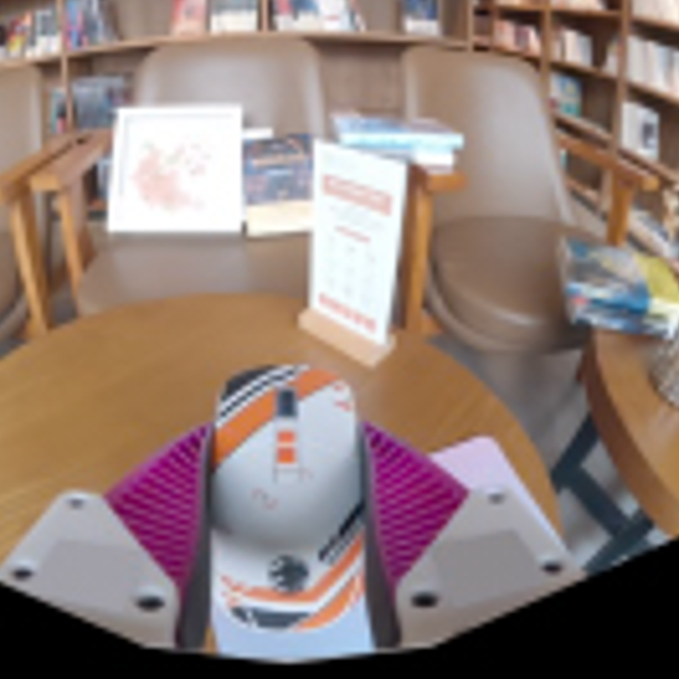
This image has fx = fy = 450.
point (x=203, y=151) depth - 0.857 m
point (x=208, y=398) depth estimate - 0.417 m
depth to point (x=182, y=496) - 0.109 m
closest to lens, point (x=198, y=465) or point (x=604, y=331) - point (x=198, y=465)
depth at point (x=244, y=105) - 0.884 m
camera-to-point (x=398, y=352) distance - 0.489 m
